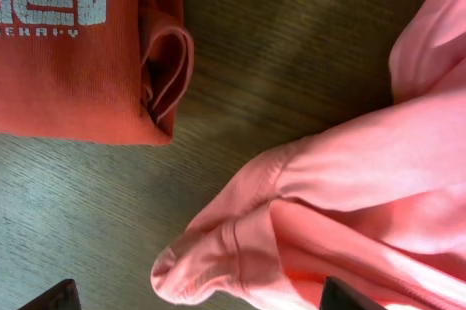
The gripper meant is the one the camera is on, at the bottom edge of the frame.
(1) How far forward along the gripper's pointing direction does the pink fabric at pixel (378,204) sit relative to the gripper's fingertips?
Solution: 0.047 m.
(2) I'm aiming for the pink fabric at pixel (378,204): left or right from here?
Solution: Right.
